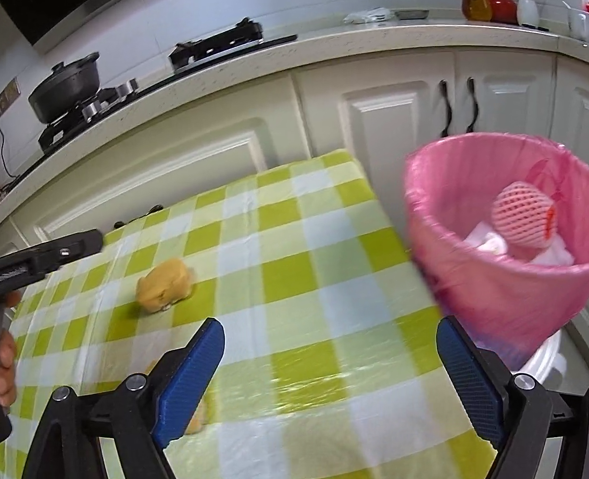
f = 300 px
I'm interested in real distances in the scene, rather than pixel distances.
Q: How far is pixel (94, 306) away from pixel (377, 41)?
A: approx 58.0 cm
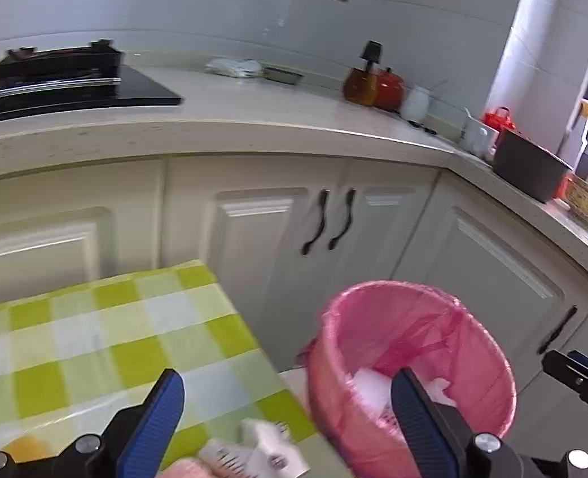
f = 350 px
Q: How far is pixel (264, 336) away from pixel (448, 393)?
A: approx 40.2 cm
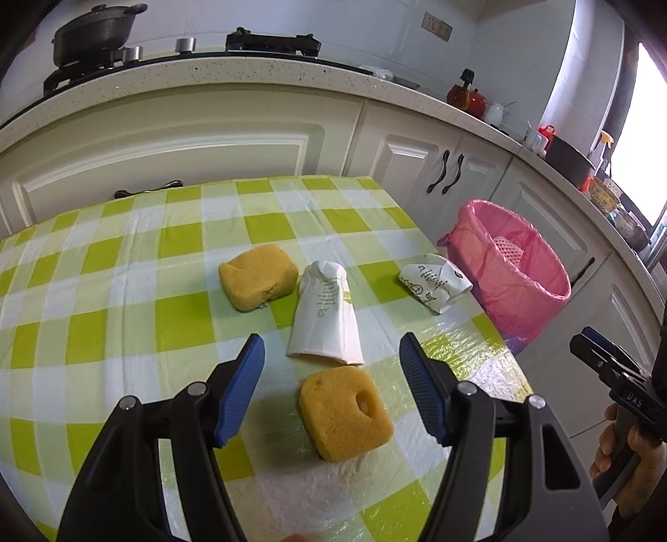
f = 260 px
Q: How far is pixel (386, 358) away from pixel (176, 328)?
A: approx 19.5 cm
